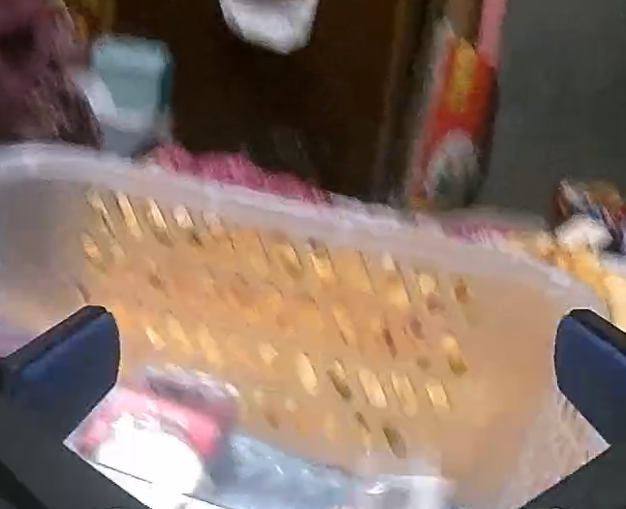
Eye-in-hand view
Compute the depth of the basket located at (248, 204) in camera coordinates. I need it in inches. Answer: 12.9 inches
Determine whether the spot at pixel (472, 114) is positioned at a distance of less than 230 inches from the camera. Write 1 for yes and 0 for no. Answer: 1
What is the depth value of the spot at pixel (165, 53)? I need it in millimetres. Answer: 2433 millimetres
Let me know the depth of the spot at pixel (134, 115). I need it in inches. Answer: 96.5 inches
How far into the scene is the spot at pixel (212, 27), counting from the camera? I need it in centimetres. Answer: 240.1 centimetres
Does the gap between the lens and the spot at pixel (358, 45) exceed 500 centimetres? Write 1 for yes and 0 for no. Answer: 0
